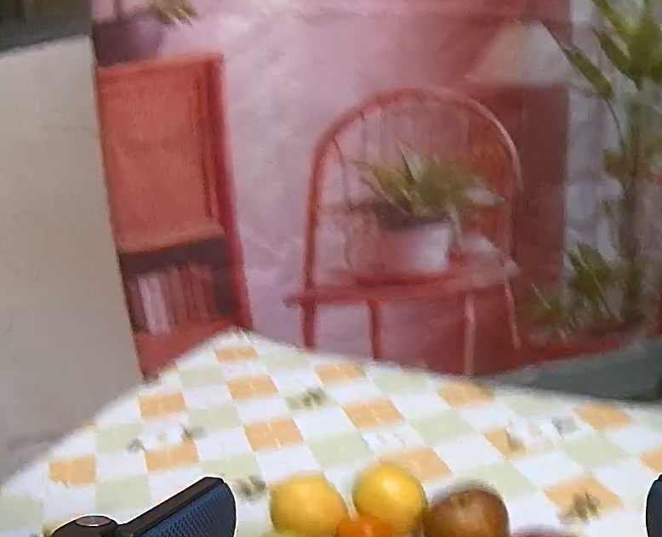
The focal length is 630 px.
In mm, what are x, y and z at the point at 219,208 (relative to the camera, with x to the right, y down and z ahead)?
(-188, -101, 1050)

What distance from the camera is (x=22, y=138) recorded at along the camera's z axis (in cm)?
121.0

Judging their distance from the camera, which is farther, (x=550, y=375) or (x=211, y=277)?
(x=550, y=375)

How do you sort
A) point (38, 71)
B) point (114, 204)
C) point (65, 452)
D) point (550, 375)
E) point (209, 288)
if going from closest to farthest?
point (65, 452) → point (114, 204) → point (209, 288) → point (38, 71) → point (550, 375)

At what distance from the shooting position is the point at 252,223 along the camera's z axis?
1074 mm

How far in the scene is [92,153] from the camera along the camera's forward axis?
49.23 inches

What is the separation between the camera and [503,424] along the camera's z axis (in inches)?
24.52

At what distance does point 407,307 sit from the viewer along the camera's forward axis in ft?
3.903

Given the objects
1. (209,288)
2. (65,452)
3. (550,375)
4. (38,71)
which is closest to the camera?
(65,452)

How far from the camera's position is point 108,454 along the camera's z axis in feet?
2.053

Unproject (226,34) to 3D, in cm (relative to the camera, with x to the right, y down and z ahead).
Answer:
(-17.7, -37.7, 97.1)

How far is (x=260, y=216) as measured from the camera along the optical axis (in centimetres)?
107.4

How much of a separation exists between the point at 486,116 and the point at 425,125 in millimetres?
120

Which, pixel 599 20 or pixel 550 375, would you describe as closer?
pixel 599 20

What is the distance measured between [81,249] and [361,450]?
3.037 feet

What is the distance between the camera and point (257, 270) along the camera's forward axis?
1099 millimetres

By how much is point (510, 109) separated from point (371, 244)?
36.1 centimetres

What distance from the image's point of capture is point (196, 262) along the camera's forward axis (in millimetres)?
1064

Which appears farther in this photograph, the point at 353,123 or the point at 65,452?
the point at 353,123

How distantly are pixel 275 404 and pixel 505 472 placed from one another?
0.910 feet

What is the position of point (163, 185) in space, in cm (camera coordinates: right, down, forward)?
(-27.6, -13.8, 101.5)

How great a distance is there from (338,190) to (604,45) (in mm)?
607

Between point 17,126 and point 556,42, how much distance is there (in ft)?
3.574
